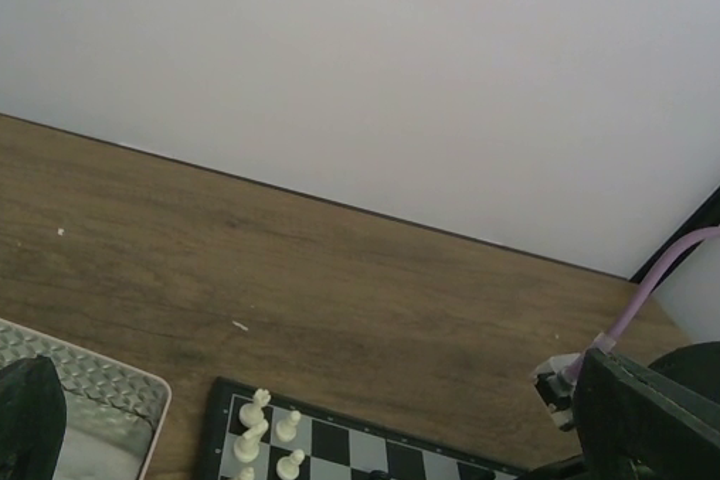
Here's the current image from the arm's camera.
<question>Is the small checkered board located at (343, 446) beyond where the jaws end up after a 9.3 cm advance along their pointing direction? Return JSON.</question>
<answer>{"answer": true}</answer>
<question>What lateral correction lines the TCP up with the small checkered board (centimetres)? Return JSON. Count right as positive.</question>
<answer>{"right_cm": 2.0}</answer>
